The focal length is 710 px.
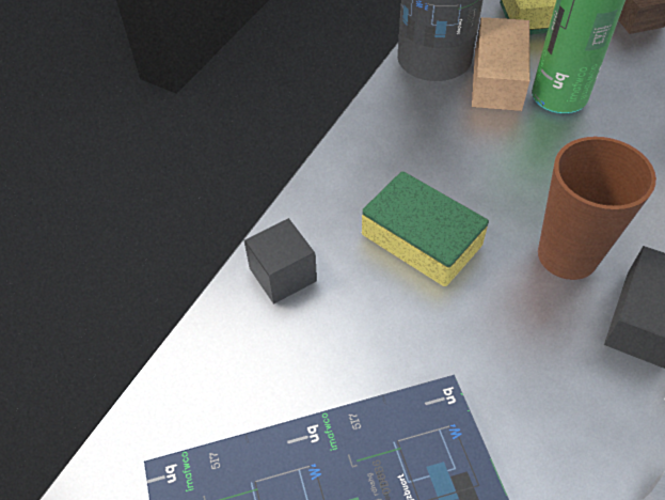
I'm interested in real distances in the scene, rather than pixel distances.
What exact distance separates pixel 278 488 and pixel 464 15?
445 millimetres

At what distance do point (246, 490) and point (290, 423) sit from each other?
5.4 cm

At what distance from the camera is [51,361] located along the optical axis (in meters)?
1.470

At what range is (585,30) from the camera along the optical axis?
23.64 inches

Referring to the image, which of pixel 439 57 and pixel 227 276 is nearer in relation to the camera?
pixel 227 276

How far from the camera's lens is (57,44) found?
2.090 metres

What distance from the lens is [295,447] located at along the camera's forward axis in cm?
47.4

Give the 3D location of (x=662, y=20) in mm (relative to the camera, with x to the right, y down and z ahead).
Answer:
(337, -234, 743)

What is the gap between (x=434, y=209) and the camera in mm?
572

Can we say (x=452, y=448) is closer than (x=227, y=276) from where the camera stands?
Yes

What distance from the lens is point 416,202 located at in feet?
1.892

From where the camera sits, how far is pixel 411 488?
45.7cm

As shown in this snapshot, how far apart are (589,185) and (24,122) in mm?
1723

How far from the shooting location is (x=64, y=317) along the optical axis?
1533 millimetres

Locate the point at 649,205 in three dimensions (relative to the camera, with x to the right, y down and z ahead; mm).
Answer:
(268, -37, 613)

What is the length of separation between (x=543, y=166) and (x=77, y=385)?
3.696 feet
